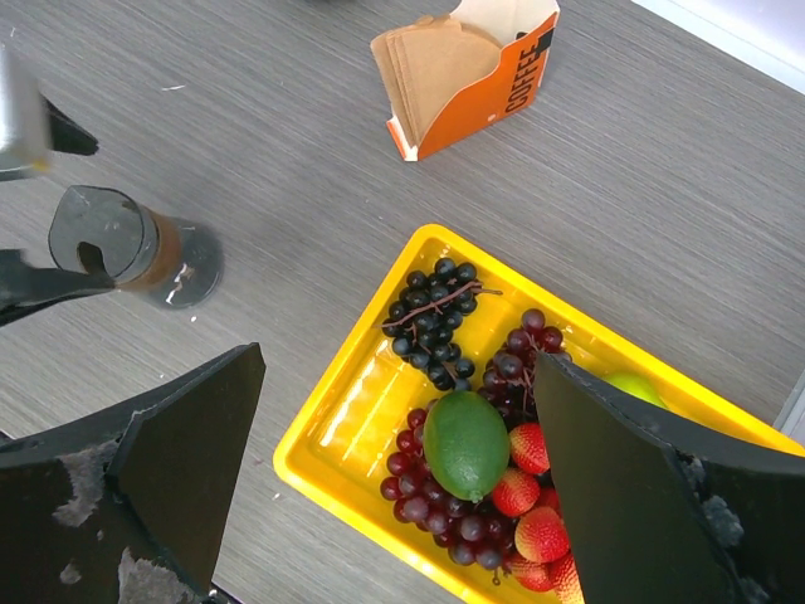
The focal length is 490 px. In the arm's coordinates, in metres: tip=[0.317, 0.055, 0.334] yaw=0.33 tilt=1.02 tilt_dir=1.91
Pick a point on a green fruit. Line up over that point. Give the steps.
Green fruit: at (466, 441)
Where the gripper would land: (407, 370)
Gap right in the picture ≈ 0.044 m
Gap up in the picture ≈ -0.051 m
Picture right, in the arm's axes = (cos(yaw), sin(yaw)) = (cos(0.33), sin(0.33)) = (0.946, 0.324)
Picture up, in the arm's axes = (-sin(yaw), cos(yaw)) = (-0.324, 0.946)
Move = gap right × picture right + gap up × picture up = 0.044 × (0.946, 0.324) + (-0.051) × (-0.324, 0.946) = (0.058, -0.034) m
Target = tip + move = (0.317, 0.055) + (0.058, -0.034) = (0.375, 0.021) m
Length of the move = √(0.058² + (-0.034)²) = 0.067 m
Already lined up (within 0.02 m)? 0.067 ≥ 0.02, so no
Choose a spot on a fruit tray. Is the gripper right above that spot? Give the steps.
Fruit tray: at (331, 456)
Where the gripper would land: (407, 370)
Gap right in the picture ≈ -0.069 m
Gap up in the picture ≈ -0.079 m
Picture right, in the arm's axes = (cos(yaw), sin(yaw)) = (cos(0.33), sin(0.33)) = (0.946, 0.324)
Picture up, in the arm's axes = (-sin(yaw), cos(yaw)) = (-0.324, 0.946)
Move = gap right × picture right + gap up × picture up = -0.069 × (0.946, 0.324) + (-0.079) × (-0.324, 0.946) = (-0.040, -0.097) m
Target = tip + move = (0.317, 0.055) + (-0.040, -0.097) = (0.277, -0.042) m
Length of the move = √((-0.040)² + (-0.097)²) = 0.105 m
Lined up (within 0.02 m)? 0.105 ≥ 0.02, so no
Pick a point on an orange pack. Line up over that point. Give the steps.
Orange pack: at (459, 69)
Where the gripper would land: (407, 370)
Gap right in the picture ≈ 0.045 m
Gap up in the picture ≈ 0.262 m
Picture right, in the arm's axes = (cos(yaw), sin(yaw)) = (cos(0.33), sin(0.33)) = (0.946, 0.324)
Picture up, in the arm's axes = (-sin(yaw), cos(yaw)) = (-0.324, 0.946)
Move = gap right × picture right + gap up × picture up = 0.045 × (0.946, 0.324) + 0.262 × (-0.324, 0.946) = (-0.042, 0.262) m
Target = tip + move = (0.317, 0.055) + (-0.042, 0.262) = (0.275, 0.317) m
Length of the move = √((-0.042)² + 0.262²) = 0.265 m
Already lined up (within 0.02 m)? 0.265 ≥ 0.02, so no
